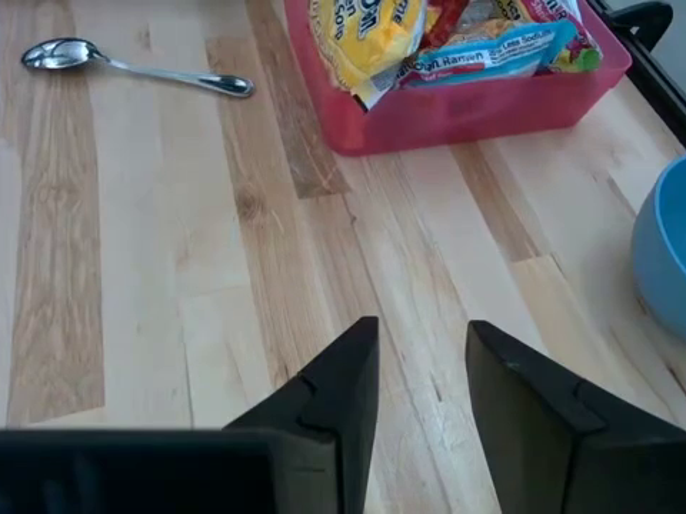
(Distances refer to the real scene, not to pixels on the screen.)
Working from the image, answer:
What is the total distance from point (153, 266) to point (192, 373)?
0.077m

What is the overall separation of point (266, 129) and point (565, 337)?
27.0 cm

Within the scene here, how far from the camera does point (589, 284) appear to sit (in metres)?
0.322

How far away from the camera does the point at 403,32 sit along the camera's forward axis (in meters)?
0.277

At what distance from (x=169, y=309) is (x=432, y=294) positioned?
0.166 metres

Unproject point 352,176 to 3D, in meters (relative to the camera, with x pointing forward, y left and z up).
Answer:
(0.356, -0.008, 0.061)

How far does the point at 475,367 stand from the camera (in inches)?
3.65

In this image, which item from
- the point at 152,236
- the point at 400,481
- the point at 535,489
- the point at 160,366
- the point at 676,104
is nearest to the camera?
the point at 535,489

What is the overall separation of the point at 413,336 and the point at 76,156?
10.60 inches

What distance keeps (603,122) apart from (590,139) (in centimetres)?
3.0

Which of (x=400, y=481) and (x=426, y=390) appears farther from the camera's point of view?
(x=426, y=390)

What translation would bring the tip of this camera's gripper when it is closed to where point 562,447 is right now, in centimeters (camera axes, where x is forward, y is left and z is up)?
(-4.9, -0.9, -0.6)

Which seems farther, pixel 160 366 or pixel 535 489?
pixel 160 366

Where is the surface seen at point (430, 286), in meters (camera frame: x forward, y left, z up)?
(0.313, -0.060, -0.020)

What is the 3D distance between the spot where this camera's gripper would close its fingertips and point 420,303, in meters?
0.201

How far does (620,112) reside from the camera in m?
0.422

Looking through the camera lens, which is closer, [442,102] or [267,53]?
[442,102]

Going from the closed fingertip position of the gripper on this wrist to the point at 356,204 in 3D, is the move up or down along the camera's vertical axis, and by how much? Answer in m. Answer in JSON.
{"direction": "up", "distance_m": 0.057}

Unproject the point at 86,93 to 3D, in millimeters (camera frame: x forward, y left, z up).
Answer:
(378, 198, 127)

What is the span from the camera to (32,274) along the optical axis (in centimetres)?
29.8

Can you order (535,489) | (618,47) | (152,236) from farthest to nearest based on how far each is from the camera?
(618,47), (152,236), (535,489)

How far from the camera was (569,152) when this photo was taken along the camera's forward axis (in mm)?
388

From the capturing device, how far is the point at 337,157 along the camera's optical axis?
36.4 cm

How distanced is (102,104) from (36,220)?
11.0cm

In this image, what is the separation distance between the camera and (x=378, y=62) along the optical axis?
0.937ft

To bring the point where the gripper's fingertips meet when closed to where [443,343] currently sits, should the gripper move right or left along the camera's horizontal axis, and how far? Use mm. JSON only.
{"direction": "right", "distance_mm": 45}

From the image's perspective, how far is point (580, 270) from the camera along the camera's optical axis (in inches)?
12.90
